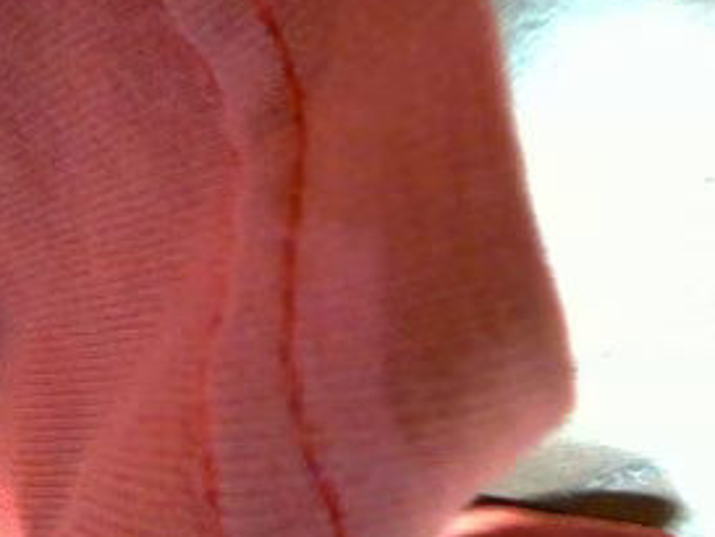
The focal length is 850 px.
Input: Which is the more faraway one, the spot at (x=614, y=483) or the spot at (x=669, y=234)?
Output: spot at (x=614, y=483)
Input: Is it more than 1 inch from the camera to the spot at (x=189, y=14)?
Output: yes
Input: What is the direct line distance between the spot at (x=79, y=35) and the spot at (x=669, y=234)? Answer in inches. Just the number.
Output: 1.9
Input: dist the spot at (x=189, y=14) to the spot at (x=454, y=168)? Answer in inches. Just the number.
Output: 0.9
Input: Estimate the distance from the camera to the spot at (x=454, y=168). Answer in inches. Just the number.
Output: 2.5
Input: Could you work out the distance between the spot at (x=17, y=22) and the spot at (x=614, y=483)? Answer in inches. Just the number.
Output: 2.9
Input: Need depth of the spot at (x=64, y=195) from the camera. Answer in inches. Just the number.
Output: 2.5
